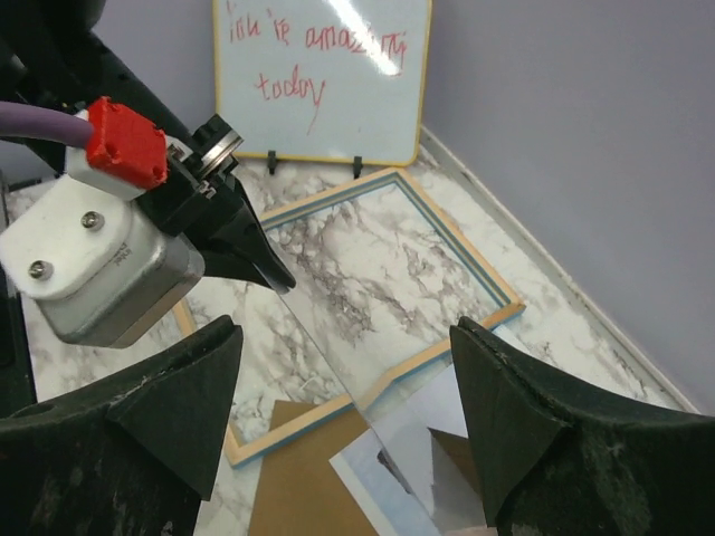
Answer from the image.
Input: Pick the farther one: pixel column 688, row 50 or pixel column 587, row 274.
1: pixel column 688, row 50
2: pixel column 587, row 274
Output: 2: pixel column 587, row 274
Input: Quick one: depth of pixel column 78, row 104?
1: 278 millimeters
2: 172 millimeters
3: 451 millimeters
4: 106 millimeters
Output: 2: 172 millimeters
Input: Would you say pixel column 234, row 217 lies more than 500 millimeters from where the camera is?
1: No
2: Yes
Output: 1: No
Input: In this image, is pixel column 98, row 414 over 40 millimeters away from the camera?
1: No
2: Yes
Output: 2: Yes
Input: Along the viewing direction, how far away is pixel column 539, row 289?
1: 666 millimeters
2: 138 millimeters
3: 1460 millimeters
4: 303 millimeters
Output: 1: 666 millimeters
Input: How far is pixel column 398, row 296 from where the picture was taken?
1: 1007 millimeters
2: 646 millimeters
Output: 2: 646 millimeters
Input: Between pixel column 98, row 414 and pixel column 234, row 217, how far is it?
1: 310 millimeters
2: 146 millimeters
Output: 2: 146 millimeters
Input: Between pixel column 78, row 104 and pixel column 688, row 50, what's the distance?
1: 529 millimeters
2: 938 millimeters
3: 298 millimeters
Output: 1: 529 millimeters
